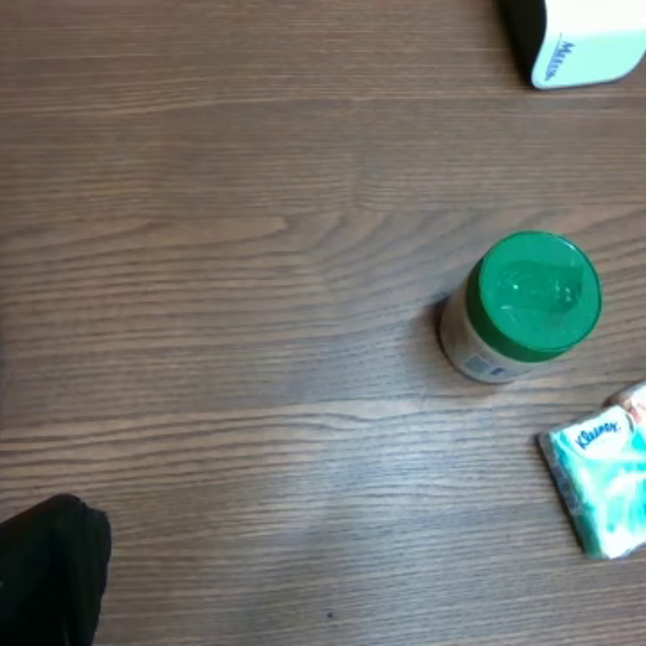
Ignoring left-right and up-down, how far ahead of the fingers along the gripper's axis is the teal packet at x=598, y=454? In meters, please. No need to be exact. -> The teal packet at x=598, y=454 is 0.19 m ahead.
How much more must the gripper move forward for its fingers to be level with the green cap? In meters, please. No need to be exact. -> That'd be 0.20 m.
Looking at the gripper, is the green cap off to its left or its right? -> Right!
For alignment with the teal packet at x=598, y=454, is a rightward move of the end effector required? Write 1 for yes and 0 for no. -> 1
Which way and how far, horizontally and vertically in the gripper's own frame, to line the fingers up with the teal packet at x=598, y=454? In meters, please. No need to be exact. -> Move 0.12 m to the right and 0.14 m down.
